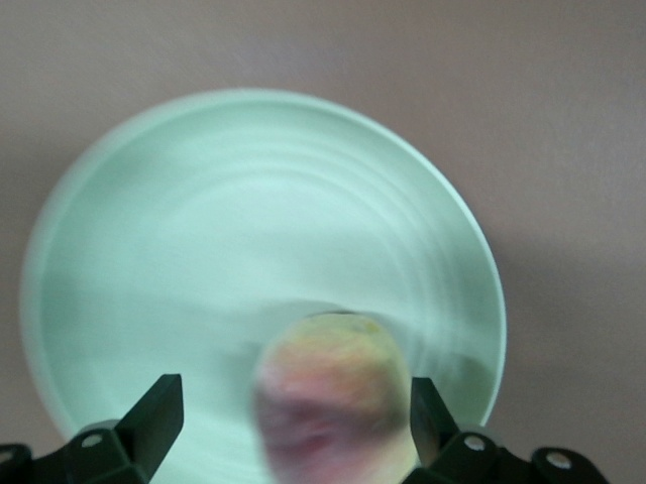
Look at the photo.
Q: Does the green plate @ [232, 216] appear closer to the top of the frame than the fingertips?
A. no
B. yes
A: B.
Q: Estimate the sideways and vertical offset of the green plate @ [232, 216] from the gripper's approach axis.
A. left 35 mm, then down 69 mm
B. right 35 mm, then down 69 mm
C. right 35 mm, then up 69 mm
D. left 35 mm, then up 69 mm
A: D.
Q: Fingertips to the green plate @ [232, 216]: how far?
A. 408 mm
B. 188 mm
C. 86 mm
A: C.
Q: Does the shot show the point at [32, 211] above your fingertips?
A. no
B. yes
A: B.
